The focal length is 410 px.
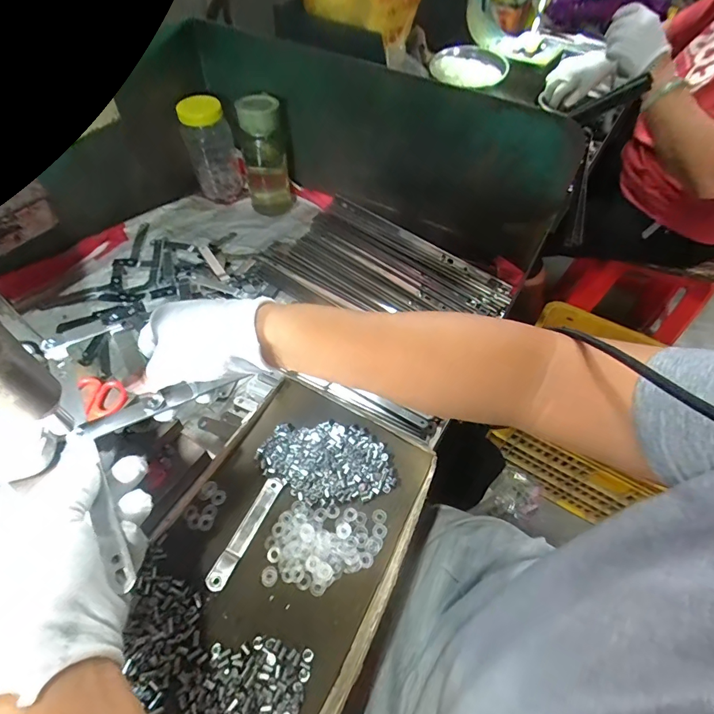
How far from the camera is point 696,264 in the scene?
1.01 meters

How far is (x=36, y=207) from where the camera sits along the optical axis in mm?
164

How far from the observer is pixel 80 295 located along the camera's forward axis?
0.61 m

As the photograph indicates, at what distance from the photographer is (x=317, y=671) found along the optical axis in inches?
11.78

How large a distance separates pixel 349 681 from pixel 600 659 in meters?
0.17

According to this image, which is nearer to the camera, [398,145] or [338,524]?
[338,524]

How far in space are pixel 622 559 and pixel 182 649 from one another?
0.31 m

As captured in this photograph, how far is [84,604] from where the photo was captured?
0.707 feet

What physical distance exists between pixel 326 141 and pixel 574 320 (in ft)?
2.80

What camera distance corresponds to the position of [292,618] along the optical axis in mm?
319

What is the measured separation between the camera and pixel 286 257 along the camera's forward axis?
650mm

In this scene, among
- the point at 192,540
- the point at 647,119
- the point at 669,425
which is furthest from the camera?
the point at 647,119

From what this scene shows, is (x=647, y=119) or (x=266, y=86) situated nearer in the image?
(x=266, y=86)

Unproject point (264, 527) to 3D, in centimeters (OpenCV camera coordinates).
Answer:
(-8.1, 15.0, 35.9)

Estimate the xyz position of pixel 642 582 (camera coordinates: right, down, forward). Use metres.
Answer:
(0.153, 0.121, 0.219)

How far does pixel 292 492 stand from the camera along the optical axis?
0.38m

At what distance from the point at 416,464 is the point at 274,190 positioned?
550mm

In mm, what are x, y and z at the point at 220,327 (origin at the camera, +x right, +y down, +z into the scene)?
(-100, -22, 301)

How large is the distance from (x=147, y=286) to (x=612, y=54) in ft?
3.03

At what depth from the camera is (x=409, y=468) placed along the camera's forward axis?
1.271 feet

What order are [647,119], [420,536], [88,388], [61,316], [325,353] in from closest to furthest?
[325,353] < [88,388] < [420,536] < [61,316] < [647,119]

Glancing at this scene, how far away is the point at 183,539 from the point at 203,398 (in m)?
0.13

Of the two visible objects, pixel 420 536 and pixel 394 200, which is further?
pixel 394 200
